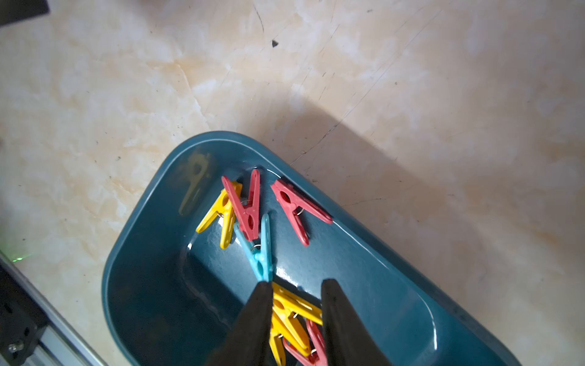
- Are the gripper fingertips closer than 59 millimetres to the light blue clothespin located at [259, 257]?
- No
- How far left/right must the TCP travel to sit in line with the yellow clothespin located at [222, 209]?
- 63 millimetres left
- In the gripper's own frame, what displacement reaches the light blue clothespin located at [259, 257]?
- 30 millimetres left, 46 millimetres down and 67 millimetres forward
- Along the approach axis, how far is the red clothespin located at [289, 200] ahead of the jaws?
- 82 millimetres
